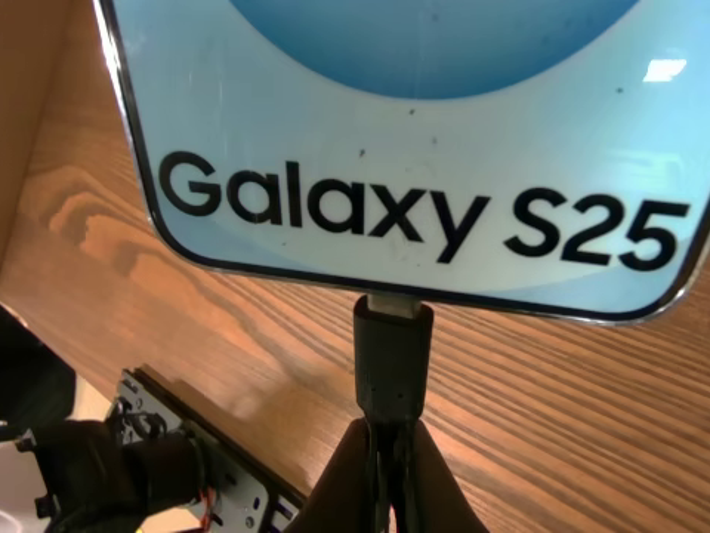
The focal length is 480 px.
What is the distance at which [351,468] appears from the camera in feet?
0.23

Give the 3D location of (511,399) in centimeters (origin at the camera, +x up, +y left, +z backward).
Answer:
(-8.9, -10.6, -31.7)

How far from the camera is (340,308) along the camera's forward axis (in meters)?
0.40

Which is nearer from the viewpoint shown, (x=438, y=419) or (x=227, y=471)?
(x=438, y=419)

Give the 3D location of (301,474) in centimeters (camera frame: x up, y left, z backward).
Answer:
(-17.6, 4.5, -41.0)

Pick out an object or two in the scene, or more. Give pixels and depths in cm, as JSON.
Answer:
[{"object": "charger", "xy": [394, 356], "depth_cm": 8.2}]

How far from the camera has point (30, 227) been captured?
736 mm

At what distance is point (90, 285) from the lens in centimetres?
62.6

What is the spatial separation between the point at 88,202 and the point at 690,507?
0.70 meters

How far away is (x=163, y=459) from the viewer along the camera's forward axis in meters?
0.41

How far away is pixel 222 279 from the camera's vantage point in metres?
0.49

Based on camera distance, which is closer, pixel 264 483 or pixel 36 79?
pixel 264 483

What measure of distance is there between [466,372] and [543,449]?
0.07 m

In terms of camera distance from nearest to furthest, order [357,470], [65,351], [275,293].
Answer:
1. [357,470]
2. [275,293]
3. [65,351]

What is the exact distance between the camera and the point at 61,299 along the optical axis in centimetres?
66.4

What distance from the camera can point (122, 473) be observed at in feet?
1.20

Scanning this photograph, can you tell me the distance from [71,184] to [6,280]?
20.7 centimetres

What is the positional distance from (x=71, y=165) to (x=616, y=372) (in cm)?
71.4
